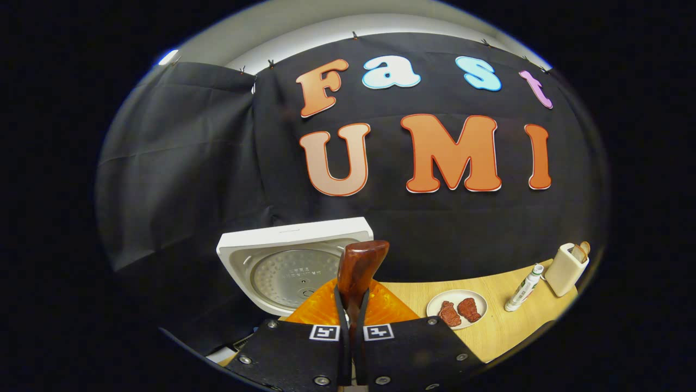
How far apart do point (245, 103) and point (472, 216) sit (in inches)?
49.45

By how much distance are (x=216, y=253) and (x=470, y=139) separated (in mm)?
1092

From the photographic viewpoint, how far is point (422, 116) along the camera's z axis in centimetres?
51.0

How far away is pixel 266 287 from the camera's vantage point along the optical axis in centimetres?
24.6

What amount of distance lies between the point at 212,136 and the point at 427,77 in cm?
94.8

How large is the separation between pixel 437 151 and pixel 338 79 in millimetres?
531

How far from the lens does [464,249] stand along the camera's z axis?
55.4 centimetres

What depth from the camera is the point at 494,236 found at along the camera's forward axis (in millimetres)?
496

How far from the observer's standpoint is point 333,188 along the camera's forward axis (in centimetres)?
71.2

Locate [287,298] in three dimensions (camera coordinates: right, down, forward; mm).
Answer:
(-120, 217, 268)

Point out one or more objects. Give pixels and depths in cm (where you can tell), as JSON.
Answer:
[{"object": "cream toaster", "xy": [565, 268]}, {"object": "light wooden table", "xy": [511, 330]}, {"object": "white bottle", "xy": [523, 287]}, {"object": "white plate", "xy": [456, 299], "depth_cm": 40.2}]

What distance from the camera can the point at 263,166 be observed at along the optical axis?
79.9cm

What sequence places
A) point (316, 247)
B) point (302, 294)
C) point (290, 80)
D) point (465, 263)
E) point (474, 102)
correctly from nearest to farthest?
point (316, 247) → point (302, 294) → point (474, 102) → point (465, 263) → point (290, 80)

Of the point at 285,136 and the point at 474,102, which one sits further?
the point at 285,136

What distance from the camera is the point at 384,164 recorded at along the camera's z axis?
1.990 ft

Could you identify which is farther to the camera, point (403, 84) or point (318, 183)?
point (318, 183)

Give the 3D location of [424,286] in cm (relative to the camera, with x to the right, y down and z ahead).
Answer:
(27.9, 37.2, 53.3)

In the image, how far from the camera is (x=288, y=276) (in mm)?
248
